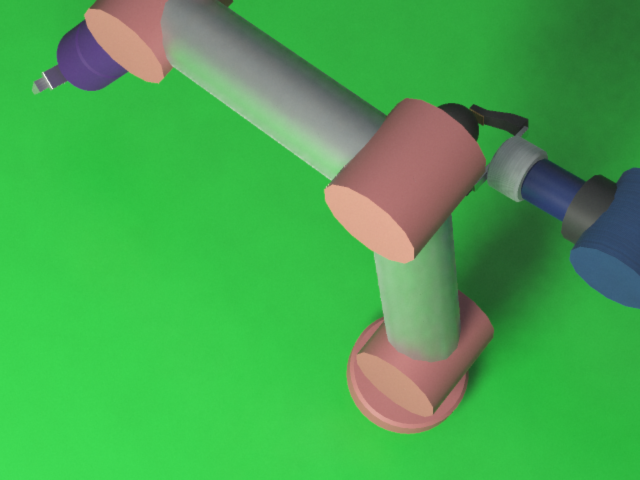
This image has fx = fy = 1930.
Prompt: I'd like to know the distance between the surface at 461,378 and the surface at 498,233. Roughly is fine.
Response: About 20 cm

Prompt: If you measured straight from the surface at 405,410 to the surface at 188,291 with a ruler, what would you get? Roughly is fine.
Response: About 29 cm

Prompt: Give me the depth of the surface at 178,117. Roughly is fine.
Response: About 230 cm

